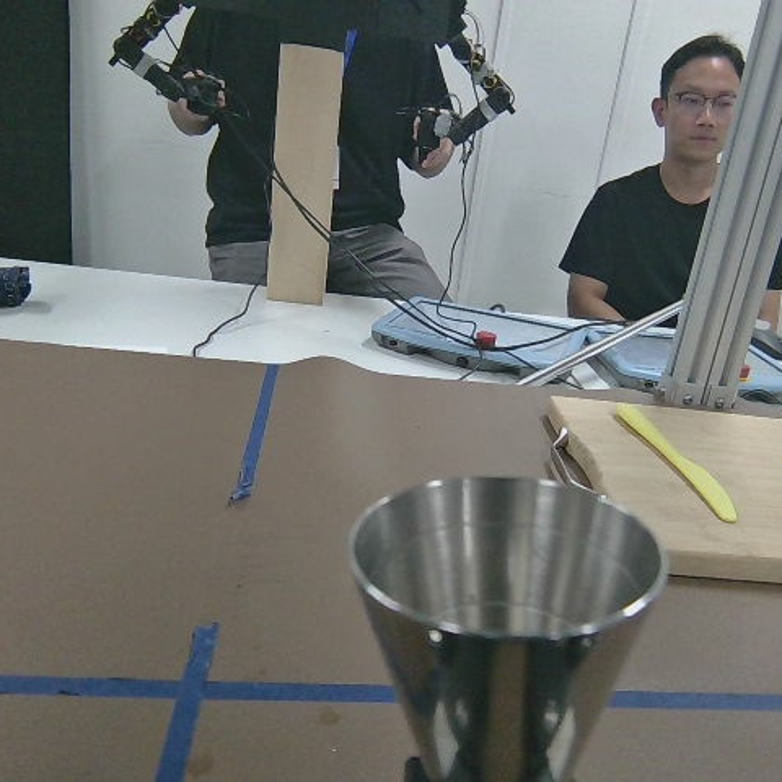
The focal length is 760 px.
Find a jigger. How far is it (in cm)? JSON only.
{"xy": [507, 587], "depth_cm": 16.2}
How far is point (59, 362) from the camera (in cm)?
62.0
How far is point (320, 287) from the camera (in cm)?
126.4
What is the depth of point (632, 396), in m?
0.71
